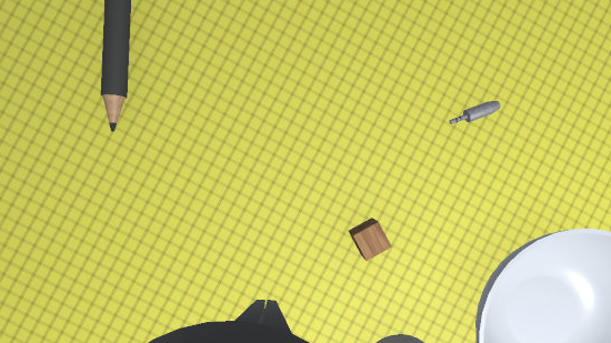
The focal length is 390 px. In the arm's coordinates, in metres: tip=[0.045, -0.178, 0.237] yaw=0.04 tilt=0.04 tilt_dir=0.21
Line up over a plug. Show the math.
Plug: pixel (478, 111)
Spot straight below the gripper: (273, 239)
Error right in the picture ~ 0.150 m
Error up in the picture ~ 0.103 m
Picture right, in the arm's axes = (cos(yaw), sin(yaw)) = (cos(0.04), sin(0.04)) = (0.999, 0.040)
Picture up, in the arm's axes = (-sin(yaw), cos(yaw)) = (-0.040, 0.999)
Move = error right * picture right + error up * picture up = 0.150 * (0.999, 0.040) + 0.103 * (-0.040, 0.999) = (0.146, 0.109) m
New position = tip + move = (0.045, -0.178) + (0.146, 0.109) = (0.191, -0.069) m
Distance to move = sqrt(0.146**2 + 0.109**2) = 0.182 m
Lined up already (within 0.02 m)? 0.182 >= 0.02, so no
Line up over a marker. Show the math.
Marker: pixel (117, 29)
Spot straight below the gripper: (273, 239)
Error right in the picture ~ -0.113 m
Error up in the picture ~ 0.147 m
Picture right, in the arm's axes = (cos(yaw), sin(yaw)) = (cos(0.04), sin(0.04)) = (0.999, 0.040)
Picture up, in the arm's axes = (-sin(yaw), cos(yaw)) = (-0.040, 0.999)
Move = error right * picture right + error up * picture up = -0.113 * (0.999, 0.040) + 0.147 * (-0.040, 0.999) = (-0.119, 0.142) m
New position = tip + move = (0.045, -0.178) + (-0.119, 0.142) = (-0.074, -0.036) m
Distance to move = sqrt((-0.119)**2 + 0.142**2) = 0.185 m
Lined up already (within 0.02 m)? 0.185 >= 0.02, so no
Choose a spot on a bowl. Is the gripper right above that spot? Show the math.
Bowl: pixel (573, 332)
Spot straight below the gripper: (273, 239)
Error right in the picture ~ 0.236 m
Error up in the picture ~ -0.063 m
Picture right, in the arm's axes = (cos(yaw), sin(yaw)) = (cos(0.04), sin(0.04)) = (0.999, 0.040)
Picture up, in the arm's axes = (-sin(yaw), cos(yaw)) = (-0.040, 0.999)
Move = error right * picture right + error up * picture up = 0.236 * (0.999, 0.040) + (-0.063) * (-0.040, 0.999) = (0.238, -0.053) m
New position = tip + move = (0.045, -0.178) + (0.238, -0.053) = (0.283, -0.231) m
Distance to move = sqrt(0.238**2 + (-0.053)**2) = 0.244 m
Lined up (within 0.02 m)? 0.244 >= 0.02, so no
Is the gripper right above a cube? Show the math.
Cube: pixel (370, 239)
Spot straight below the gripper: (273, 239)
Error right in the picture ~ 0.069 m
Error up in the picture ~ 0.007 m
Picture right, in the arm's axes = (cos(yaw), sin(yaw)) = (cos(0.04), sin(0.04)) = (0.999, 0.040)
Picture up, in the arm's axes = (-sin(yaw), cos(yaw)) = (-0.040, 0.999)
Move = error right * picture right + error up * picture up = 0.069 * (0.999, 0.040) + 0.007 * (-0.040, 0.999) = (0.069, 0.010) m
New position = tip + move = (0.045, -0.178) + (0.069, 0.010) = (0.114, -0.168) m
Distance to move = sqrt(0.069**2 + 0.010**2) = 0.070 m
Lined up (within 0.02 m)? 0.070 >= 0.02, so no
